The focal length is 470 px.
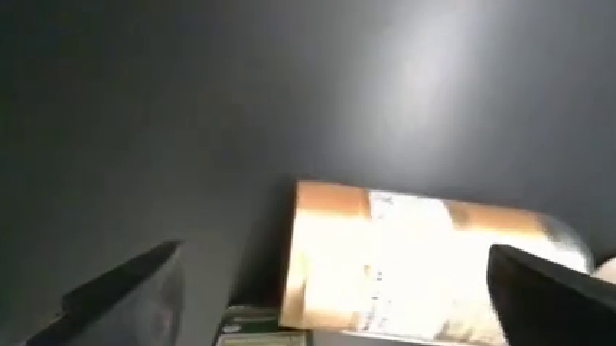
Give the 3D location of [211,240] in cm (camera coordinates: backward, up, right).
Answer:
(-21.7, -3.1, -4.5)

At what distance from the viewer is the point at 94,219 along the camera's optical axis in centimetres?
21.5

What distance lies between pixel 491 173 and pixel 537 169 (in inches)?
0.86

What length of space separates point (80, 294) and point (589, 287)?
86 mm

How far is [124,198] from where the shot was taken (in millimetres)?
214

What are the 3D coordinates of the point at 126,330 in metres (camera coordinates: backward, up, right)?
(-0.077, -0.026, -0.030)

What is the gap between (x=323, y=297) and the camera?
0.17 metres

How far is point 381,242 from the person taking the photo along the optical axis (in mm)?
168

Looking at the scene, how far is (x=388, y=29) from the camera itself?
212 mm

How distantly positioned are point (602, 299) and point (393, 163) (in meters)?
0.14

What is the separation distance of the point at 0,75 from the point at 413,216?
19.0cm

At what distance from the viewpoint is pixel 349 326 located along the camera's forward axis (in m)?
0.17

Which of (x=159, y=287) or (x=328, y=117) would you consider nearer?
(x=159, y=287)

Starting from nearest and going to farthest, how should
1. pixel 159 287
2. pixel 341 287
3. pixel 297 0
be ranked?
pixel 159 287 < pixel 341 287 < pixel 297 0

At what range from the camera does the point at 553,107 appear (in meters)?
0.22

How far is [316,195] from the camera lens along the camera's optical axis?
173 millimetres

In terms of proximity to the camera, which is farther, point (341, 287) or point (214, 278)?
point (214, 278)

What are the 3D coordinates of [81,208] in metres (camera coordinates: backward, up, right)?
(-0.214, -0.016, -0.105)

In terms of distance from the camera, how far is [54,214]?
214 mm

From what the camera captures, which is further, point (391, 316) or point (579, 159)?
point (579, 159)

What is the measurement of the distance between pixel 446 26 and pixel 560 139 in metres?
0.07

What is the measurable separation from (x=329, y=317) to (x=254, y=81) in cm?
10.7

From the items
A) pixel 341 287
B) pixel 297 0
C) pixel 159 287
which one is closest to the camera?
pixel 159 287
